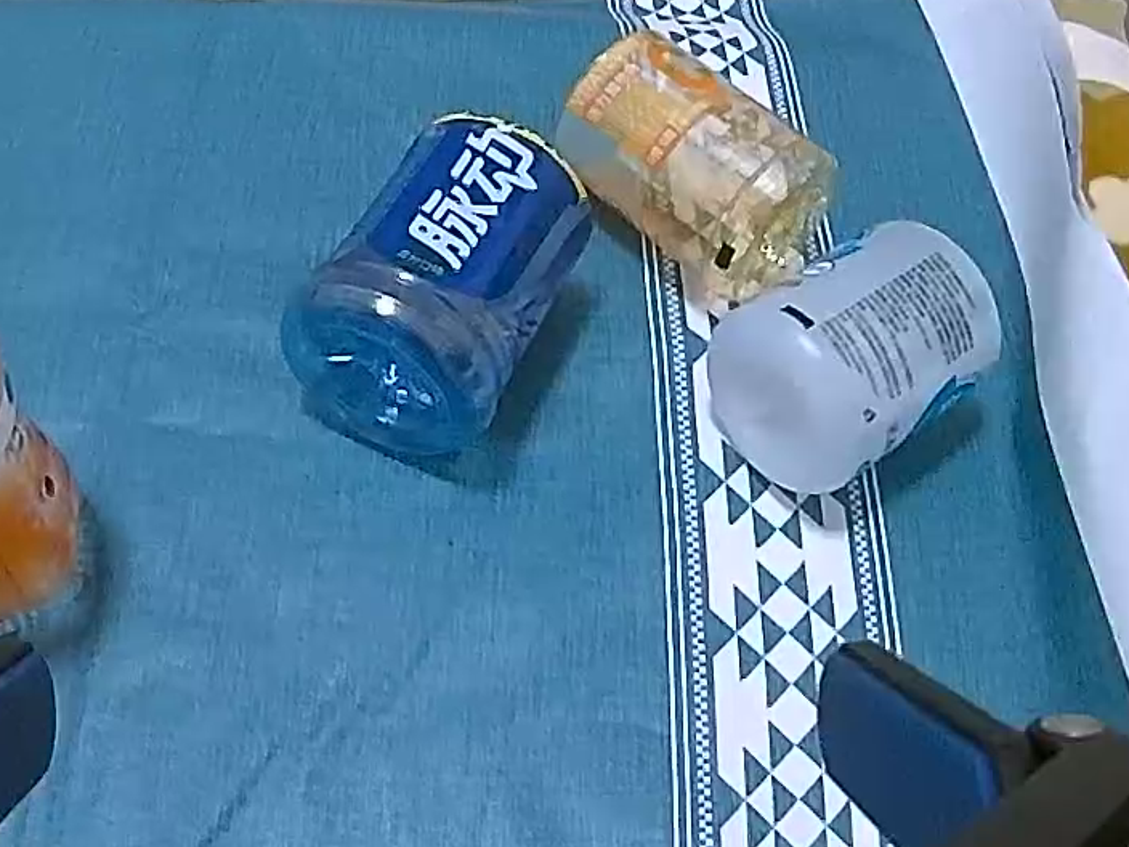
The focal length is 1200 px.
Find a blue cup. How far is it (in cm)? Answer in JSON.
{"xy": [451, 284], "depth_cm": 32.2}
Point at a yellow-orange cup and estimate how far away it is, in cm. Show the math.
Pixel: (700, 164)
Endpoints: (645, 235), (750, 96)
Apparent size = √((750 − 645)² + (235 − 96)²) = 174 px
Actual size ≈ 5.7 cm
Distance = focal length × actual size ÷ apparent size = 1200 × 5.7 ÷ 174 = 39.3 cm
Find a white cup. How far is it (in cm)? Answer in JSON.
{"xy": [860, 356], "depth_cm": 31.4}
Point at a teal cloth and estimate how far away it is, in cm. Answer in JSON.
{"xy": [250, 605], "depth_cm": 33.3}
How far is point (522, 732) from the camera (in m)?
0.31
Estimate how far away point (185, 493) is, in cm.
35.2
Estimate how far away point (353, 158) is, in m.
0.43
